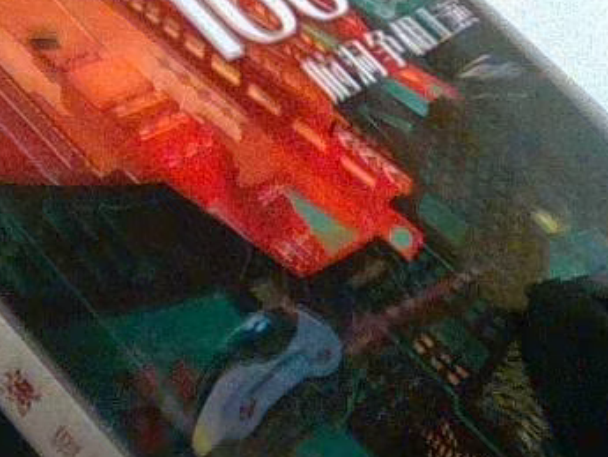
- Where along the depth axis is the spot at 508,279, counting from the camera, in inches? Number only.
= 4
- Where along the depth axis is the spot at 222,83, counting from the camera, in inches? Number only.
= 4
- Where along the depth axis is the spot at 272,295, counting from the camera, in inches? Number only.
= 3
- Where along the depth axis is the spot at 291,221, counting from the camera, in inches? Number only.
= 4
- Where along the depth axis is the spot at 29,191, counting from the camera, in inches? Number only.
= 3
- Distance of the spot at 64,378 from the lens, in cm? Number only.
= 6
